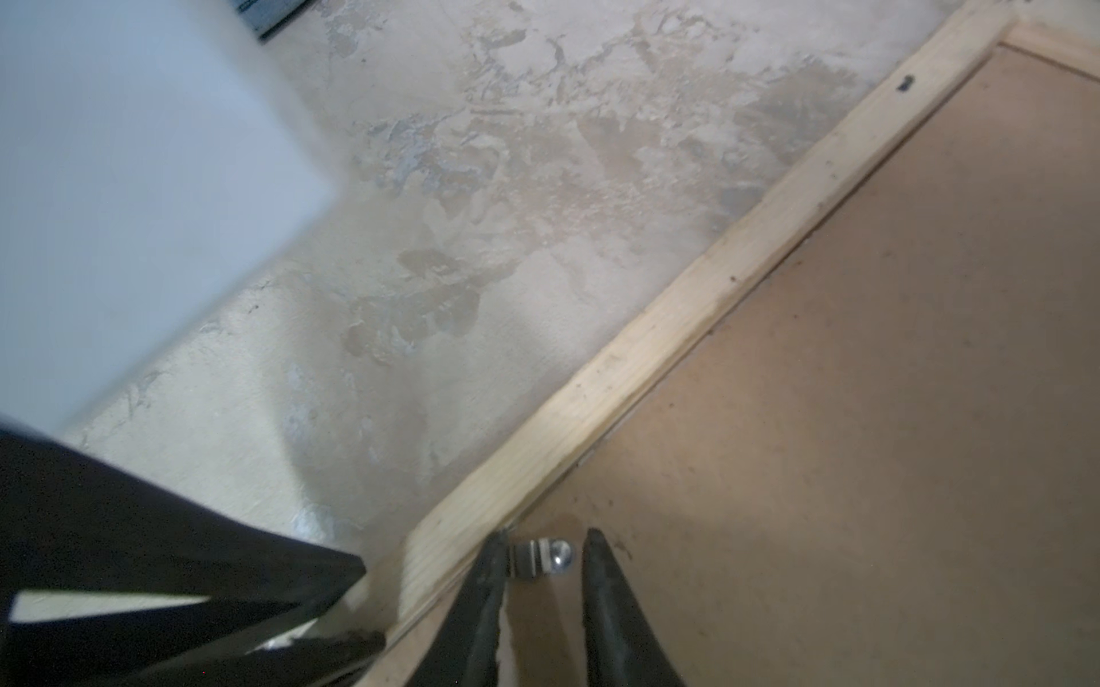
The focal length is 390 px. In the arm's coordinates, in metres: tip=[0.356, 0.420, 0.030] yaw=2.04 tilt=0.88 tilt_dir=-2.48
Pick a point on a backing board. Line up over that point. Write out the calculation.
Backing board: at (863, 387)
Going straight down, the gripper lands at: (551, 553)
Error right in the picture ~ 0.085 m
Error up in the picture ~ 0.038 m
Picture right, in the arm's axes = (cos(yaw), sin(yaw)) = (cos(2.04), sin(2.04)) = (-0.452, 0.892)
Picture up, in the arm's axes = (-sin(yaw), cos(yaw)) = (-0.892, -0.452)
Move = error right * picture right + error up * picture up = 0.085 * (-0.452, 0.892) + 0.038 * (-0.892, -0.452) = (-0.072, 0.059) m
Target = tip + move = (0.356, 0.420) + (-0.072, 0.059) = (0.284, 0.479) m
Distance to move = sqrt((-0.072)**2 + 0.059**2) = 0.093 m
Lined up before moving (within 0.02 m)? 0.093 >= 0.02, so no
